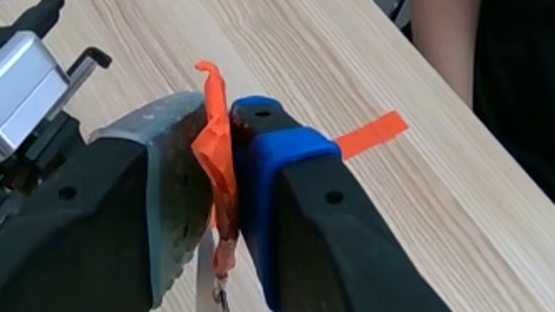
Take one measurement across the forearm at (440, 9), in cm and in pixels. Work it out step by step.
Real size ≈ 7.4 cm
Edge pixels: (413, 7), (478, 13)
Size in pixels = sqrt((478 - 413)^2 + (13 - 7)^2) = 65 px
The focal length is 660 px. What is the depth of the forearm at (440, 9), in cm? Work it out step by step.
Depth = focal length * real size / size in pixels = 660 * 7.4 / 65 = 75.1 cm
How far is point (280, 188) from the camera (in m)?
0.099
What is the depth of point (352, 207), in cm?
8.7
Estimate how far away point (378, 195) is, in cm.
50.0
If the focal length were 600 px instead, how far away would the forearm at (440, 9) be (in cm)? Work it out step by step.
Depth = focal length * real size / size in pixels = 600 * 7.4 / 65 = 68.3 cm
